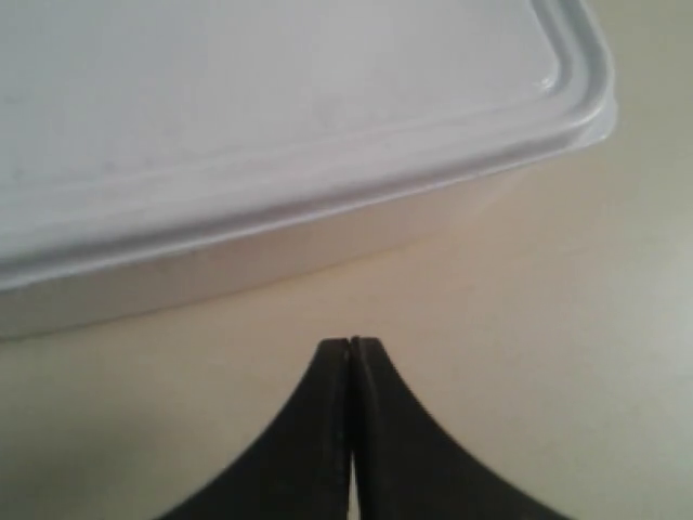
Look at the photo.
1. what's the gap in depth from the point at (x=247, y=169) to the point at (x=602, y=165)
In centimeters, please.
Seen from the camera, the point at (x=602, y=165) lies further off than the point at (x=247, y=169) by about 10.7 centimetres.
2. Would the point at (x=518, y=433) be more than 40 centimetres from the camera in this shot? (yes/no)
no
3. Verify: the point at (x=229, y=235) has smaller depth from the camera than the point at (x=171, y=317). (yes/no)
yes
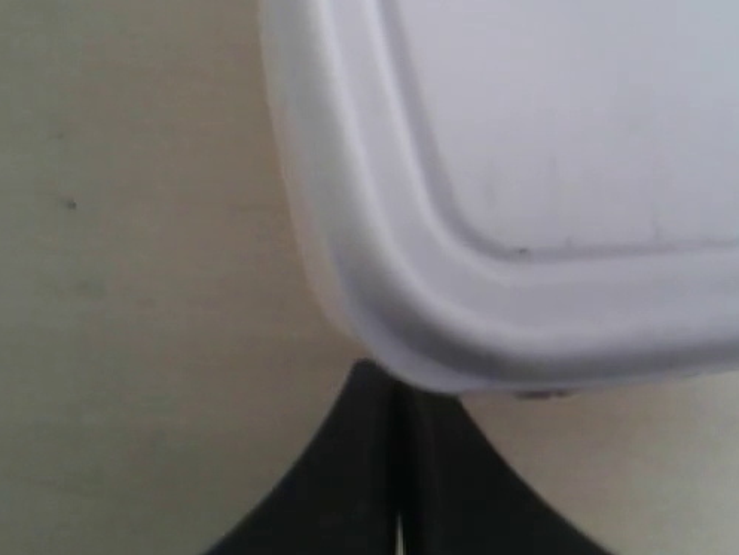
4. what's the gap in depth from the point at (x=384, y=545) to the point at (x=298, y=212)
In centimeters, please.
Seen from the camera, the point at (x=298, y=212) lies further off than the point at (x=384, y=545) by about 8.3 centimetres.
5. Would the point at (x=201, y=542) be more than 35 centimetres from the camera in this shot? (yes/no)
no
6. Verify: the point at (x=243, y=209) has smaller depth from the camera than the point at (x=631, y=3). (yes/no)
yes
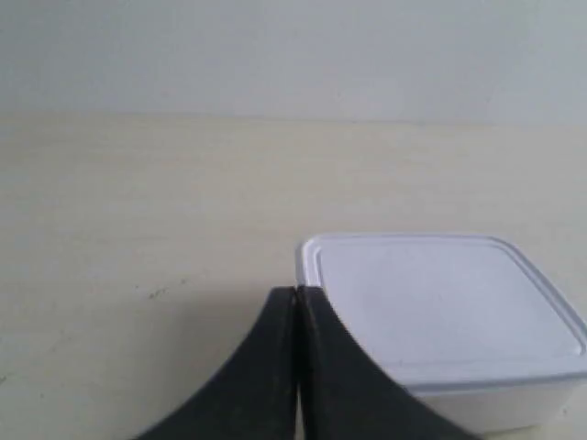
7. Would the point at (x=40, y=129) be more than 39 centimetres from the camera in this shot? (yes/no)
yes
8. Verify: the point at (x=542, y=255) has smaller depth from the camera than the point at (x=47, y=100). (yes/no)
yes
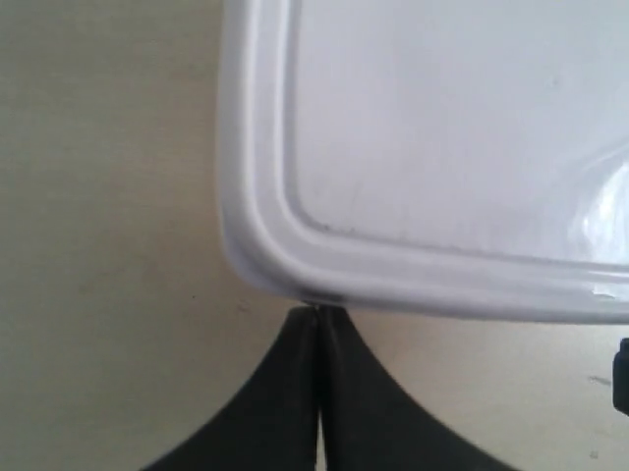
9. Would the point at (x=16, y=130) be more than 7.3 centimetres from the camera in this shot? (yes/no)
yes
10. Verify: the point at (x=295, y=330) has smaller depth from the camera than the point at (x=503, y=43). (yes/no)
yes
